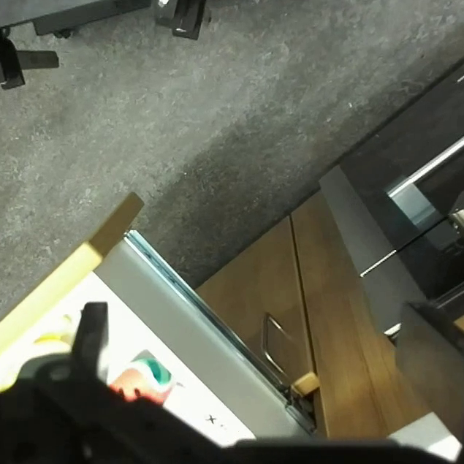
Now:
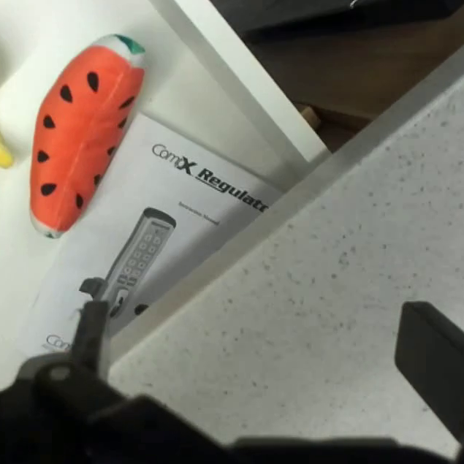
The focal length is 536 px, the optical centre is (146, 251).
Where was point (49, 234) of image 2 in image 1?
hidden
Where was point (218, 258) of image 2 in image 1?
out of view
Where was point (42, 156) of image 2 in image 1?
hidden
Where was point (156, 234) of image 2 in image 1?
hidden
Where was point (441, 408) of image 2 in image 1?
on the gripper
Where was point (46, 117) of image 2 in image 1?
hidden
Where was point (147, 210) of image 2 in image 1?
hidden
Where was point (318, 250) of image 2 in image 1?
out of view
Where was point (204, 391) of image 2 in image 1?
out of view
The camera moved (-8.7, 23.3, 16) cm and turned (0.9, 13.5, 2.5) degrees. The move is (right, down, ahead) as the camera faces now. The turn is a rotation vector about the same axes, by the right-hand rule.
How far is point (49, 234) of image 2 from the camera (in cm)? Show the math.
Match in image 1: hidden, so can't triangulate
Depth by eye: about 35.1 cm
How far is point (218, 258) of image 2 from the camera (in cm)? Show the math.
Match in image 1: out of view, so can't triangulate
Depth by eye: about 26.2 cm
